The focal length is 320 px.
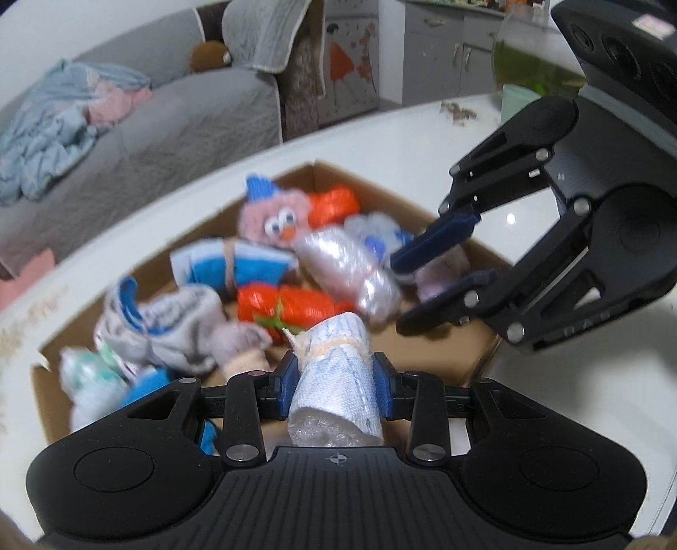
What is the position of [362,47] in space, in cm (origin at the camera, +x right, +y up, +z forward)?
(12.9, 119.9, 125.1)

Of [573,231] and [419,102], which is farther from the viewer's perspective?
[419,102]

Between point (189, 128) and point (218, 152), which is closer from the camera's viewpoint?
point (189, 128)

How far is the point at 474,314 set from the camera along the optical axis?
0.426 feet

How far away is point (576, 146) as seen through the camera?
0.105 m

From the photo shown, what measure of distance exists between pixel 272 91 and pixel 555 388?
3.763ft

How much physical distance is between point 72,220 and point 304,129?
0.947 meters

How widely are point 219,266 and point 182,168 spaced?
2.958 feet

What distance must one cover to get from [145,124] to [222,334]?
39.38 inches

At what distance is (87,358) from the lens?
0.174 metres

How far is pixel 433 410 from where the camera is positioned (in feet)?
0.265

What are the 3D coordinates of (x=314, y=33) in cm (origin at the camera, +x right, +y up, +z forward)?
(-8.4, 93.4, 89.0)

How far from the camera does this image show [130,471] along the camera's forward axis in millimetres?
43

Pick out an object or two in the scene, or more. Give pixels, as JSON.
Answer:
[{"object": "cardboard box", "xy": [51, 381]}]

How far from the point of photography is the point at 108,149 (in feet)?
2.432

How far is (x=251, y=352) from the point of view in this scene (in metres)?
0.183

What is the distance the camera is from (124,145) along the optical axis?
29.82 inches

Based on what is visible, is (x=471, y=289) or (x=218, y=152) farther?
(x=218, y=152)
